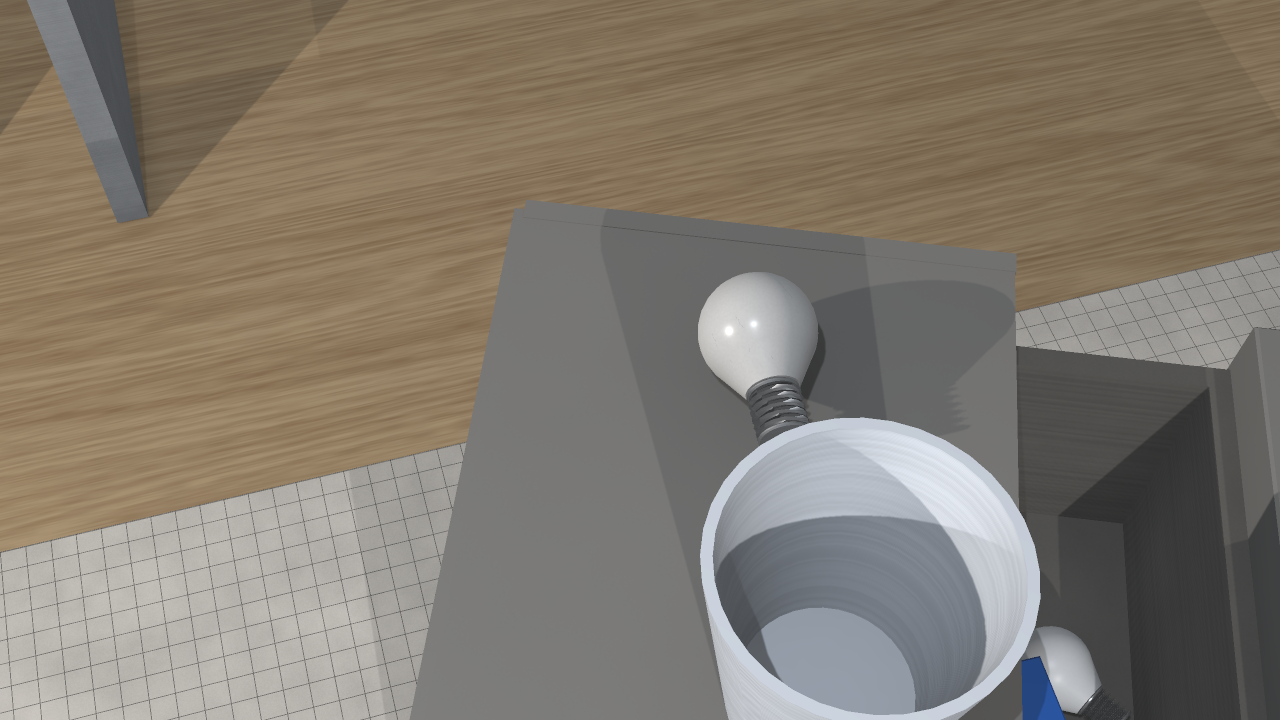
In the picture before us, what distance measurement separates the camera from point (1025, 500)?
0.63m

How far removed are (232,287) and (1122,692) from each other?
5.450ft

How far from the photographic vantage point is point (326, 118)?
2.24 metres

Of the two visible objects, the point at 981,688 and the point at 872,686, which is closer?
the point at 981,688

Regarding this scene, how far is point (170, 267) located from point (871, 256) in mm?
1713

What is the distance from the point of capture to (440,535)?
3.116 ft

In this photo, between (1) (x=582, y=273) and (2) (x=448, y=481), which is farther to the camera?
(2) (x=448, y=481)

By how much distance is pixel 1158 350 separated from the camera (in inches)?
40.89

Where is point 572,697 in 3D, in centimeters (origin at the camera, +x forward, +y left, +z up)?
(44.2, 1.9, -9.5)

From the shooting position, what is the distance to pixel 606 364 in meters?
0.50

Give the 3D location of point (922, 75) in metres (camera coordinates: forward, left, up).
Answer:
(2.317, -0.418, 0.421)

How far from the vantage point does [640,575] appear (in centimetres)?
46.3

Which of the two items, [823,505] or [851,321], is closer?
[823,505]

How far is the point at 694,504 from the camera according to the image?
0.48 m

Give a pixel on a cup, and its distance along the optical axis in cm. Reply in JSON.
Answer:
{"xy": [865, 577], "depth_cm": 43.9}

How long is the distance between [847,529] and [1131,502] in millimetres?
239

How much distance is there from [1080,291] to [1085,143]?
0.27m

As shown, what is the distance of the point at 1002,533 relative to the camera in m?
0.38
